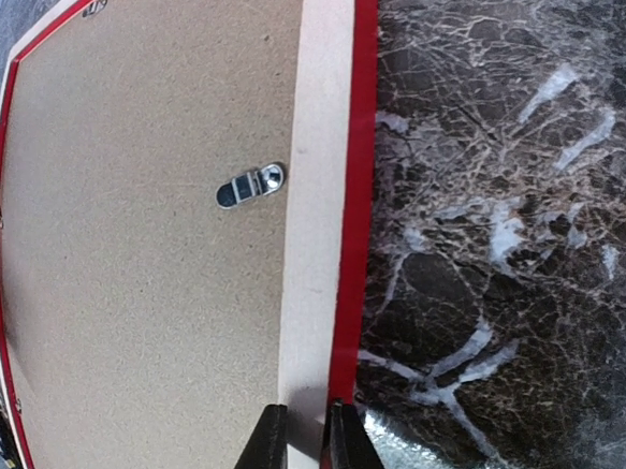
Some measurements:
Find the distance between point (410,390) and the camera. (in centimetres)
9.9
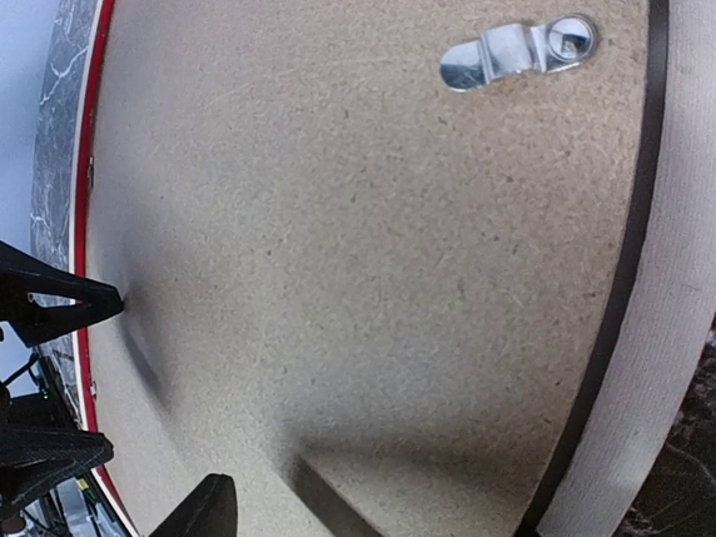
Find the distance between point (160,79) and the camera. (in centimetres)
16.3
